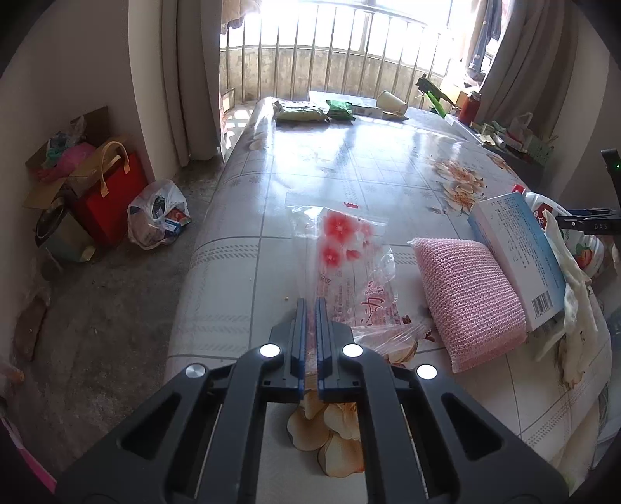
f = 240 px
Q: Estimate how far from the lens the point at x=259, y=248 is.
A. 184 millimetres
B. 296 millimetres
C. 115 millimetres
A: A.
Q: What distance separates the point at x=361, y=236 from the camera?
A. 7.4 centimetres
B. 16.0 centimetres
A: B.
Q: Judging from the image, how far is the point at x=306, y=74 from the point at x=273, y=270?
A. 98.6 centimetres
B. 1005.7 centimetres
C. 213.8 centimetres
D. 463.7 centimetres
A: C.
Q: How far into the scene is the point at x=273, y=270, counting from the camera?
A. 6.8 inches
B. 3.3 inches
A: A.
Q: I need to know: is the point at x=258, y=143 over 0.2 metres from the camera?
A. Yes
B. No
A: A.
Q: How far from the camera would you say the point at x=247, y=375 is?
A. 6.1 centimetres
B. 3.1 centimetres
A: A.
